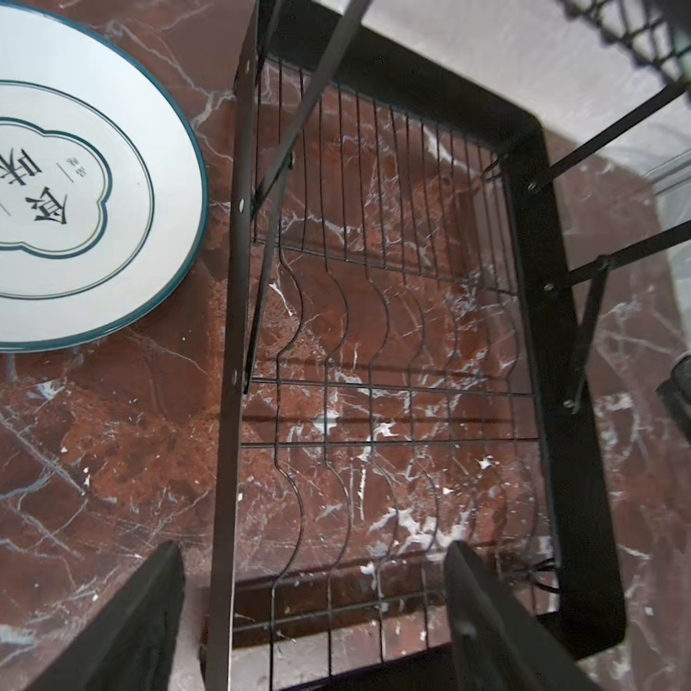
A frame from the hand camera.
tcp to the white emblem plate located at [19, 173] along the approach axis, how far
(in cm) Round it.
Answer: 19
Identify whether the white emblem plate located at [19, 173] is left or right of the gripper in the image.
Answer: left
